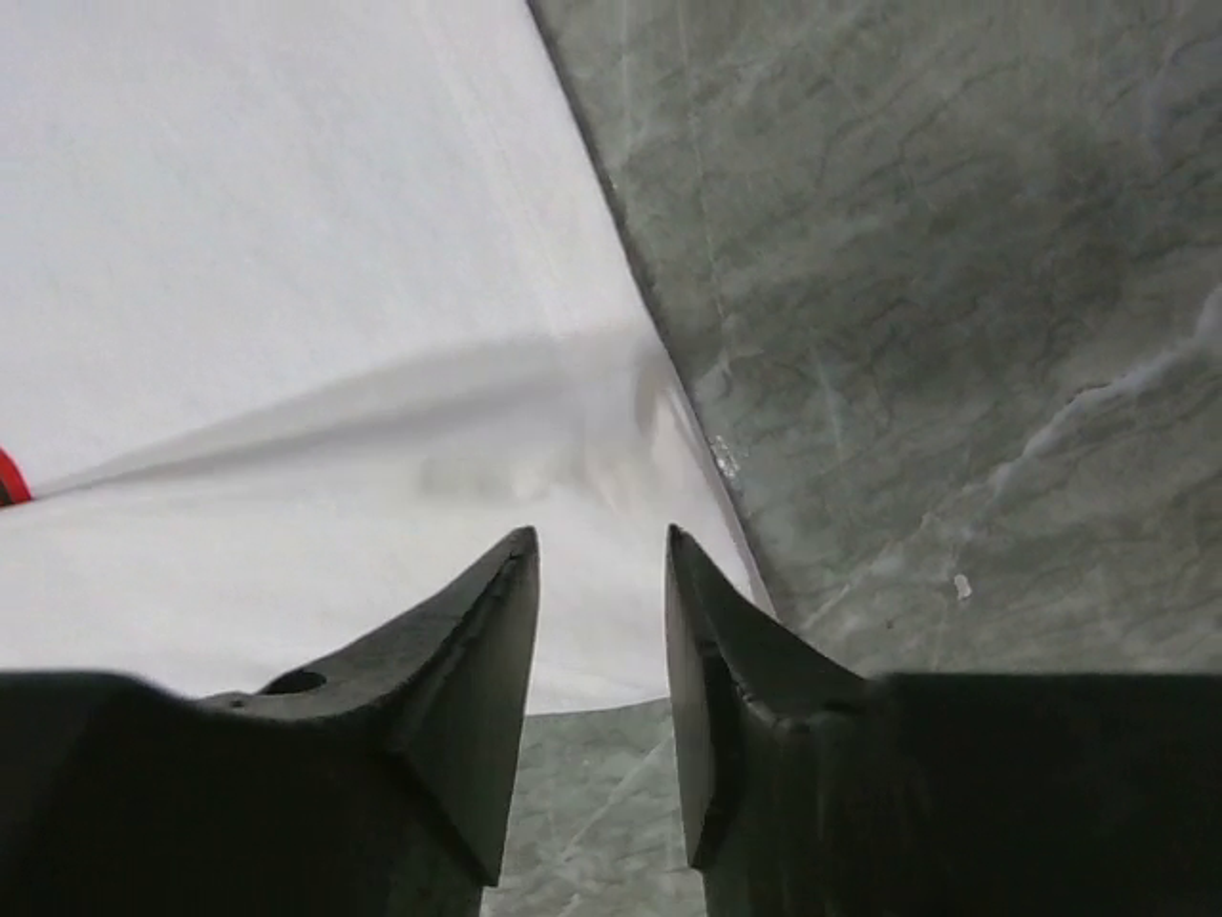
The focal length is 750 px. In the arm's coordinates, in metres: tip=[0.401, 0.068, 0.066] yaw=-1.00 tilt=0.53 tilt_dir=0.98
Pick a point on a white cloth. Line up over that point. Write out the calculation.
White cloth: pixel (329, 339)
Where the gripper would land: (653, 451)
Offset right in the picture ≈ -0.089 m
Offset up in the picture ≈ 0.025 m
Picture right, in the arm's axes = (cos(yaw), sin(yaw)) = (cos(-1.00), sin(-1.00)) = (0.540, -0.841)
Picture up, in the arm's axes = (-sin(yaw), cos(yaw)) = (0.841, 0.540)
Move = offset right × picture right + offset up × picture up = -0.089 × (0.540, -0.841) + 0.025 × (0.841, 0.540) = (-0.027, 0.088) m
New position = tip + move = (0.401, 0.068) + (-0.027, 0.088) = (0.374, 0.156) m
Distance to move = √((-0.027)² + 0.088²) = 0.092 m
Lined up to begin with (within 0.02 m)? 0.092 ≥ 0.02, so no
